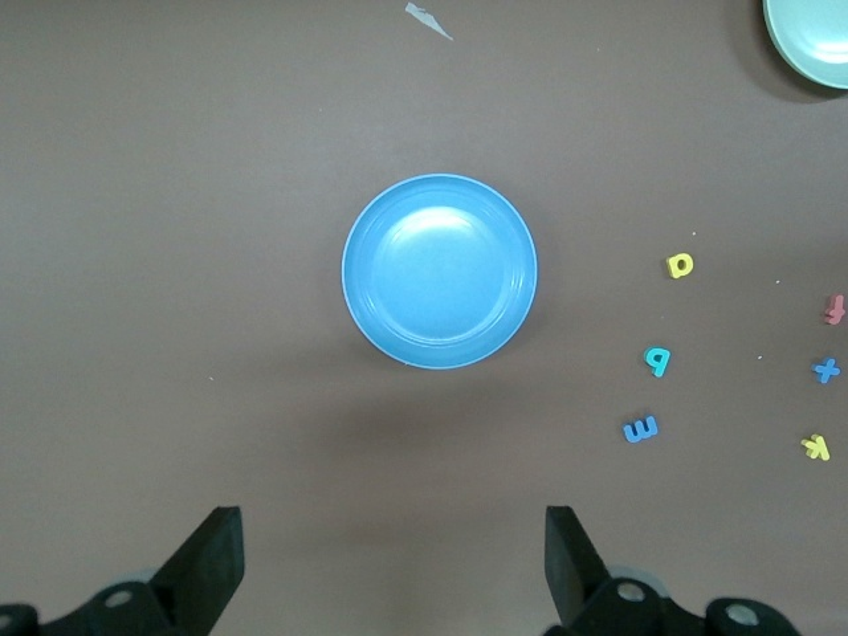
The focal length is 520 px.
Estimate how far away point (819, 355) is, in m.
0.581
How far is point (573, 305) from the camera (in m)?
0.557
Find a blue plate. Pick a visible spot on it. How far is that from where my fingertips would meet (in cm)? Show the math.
Where the fingertips would meet: at (395, 517), depth ≈ 16.4 cm
Blue plate: at (440, 252), depth ≈ 53.3 cm
Ahead = object depth - fingertip depth = 53.3 - 16.4 = 36.9 cm
Right of the fingertips ≈ 2.3 cm
Down from the fingertips ≈ -13.6 cm
Total distance = sqrt(ahead^2 + right^2 + down^2) = sqrt(36.9^2 + 2.3^2 + (-13.6)^2) = 39.4 cm
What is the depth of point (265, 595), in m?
0.596
